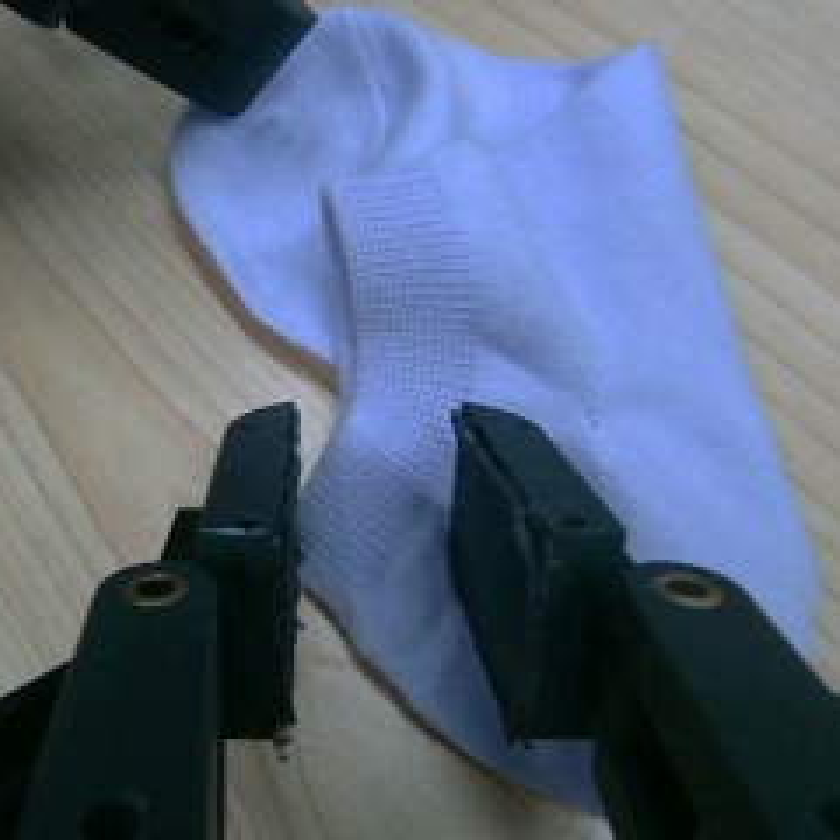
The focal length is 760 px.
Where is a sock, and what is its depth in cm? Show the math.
Pixel: (491, 271)
Opposite edges: (323, 453), (729, 322)
Size in the image = √((729 - 323)² + (453 - 322)²) = 427 px
True size ≈ 6.6 cm
Depth = focal length · true size / size in the image = 760 · 6.6 / 427 = 11.7 cm
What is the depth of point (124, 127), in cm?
15.8
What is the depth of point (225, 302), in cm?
13.7
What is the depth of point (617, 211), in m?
0.119
